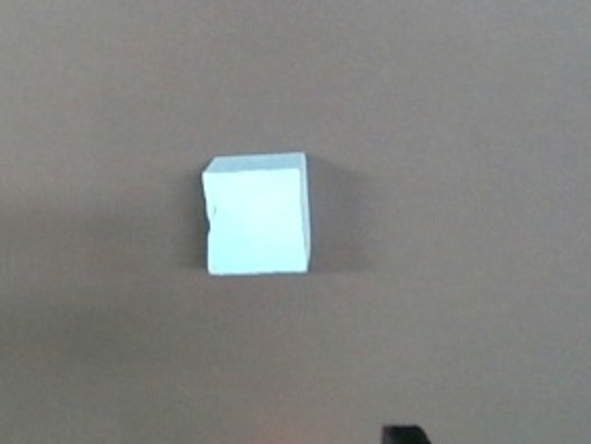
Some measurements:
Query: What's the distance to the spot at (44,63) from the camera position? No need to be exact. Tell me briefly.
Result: Maybe 517 millimetres.
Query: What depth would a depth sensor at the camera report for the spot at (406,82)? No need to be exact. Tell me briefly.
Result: Depth: 515 millimetres.
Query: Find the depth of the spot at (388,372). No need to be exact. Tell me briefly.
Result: Around 564 millimetres.
